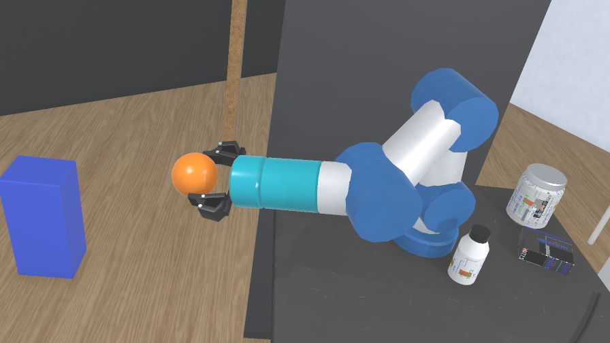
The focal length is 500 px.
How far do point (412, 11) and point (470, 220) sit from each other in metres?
0.50

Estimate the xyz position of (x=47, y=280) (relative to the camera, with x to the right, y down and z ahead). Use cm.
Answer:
(-94.2, 39.8, 183.1)

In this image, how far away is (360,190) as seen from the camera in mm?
608

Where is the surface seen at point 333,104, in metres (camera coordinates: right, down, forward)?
(0.071, -0.169, 1.257)

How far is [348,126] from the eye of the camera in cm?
129.4

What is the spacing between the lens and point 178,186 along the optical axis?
2.223 ft

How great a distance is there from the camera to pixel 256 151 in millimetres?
2781

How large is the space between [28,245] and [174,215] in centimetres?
62.0

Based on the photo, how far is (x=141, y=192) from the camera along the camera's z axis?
2332 mm

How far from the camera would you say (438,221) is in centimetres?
81.3

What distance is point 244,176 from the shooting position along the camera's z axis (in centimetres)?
65.4

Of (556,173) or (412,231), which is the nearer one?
(412,231)

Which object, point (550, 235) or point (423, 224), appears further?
point (550, 235)

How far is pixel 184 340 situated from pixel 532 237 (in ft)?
4.06

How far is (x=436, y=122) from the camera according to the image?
688 mm

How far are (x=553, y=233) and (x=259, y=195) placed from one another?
0.63m

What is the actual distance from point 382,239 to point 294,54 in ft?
2.17

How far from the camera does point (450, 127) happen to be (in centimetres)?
69.5

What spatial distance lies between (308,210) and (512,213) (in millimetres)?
510

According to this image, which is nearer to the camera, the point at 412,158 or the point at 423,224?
the point at 412,158

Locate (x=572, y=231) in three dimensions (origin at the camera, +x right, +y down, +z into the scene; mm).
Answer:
(1393, 313, 2596)

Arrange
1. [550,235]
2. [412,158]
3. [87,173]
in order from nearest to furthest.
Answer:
[412,158] → [550,235] → [87,173]

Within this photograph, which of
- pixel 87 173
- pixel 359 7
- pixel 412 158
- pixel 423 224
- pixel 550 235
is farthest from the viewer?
pixel 87 173
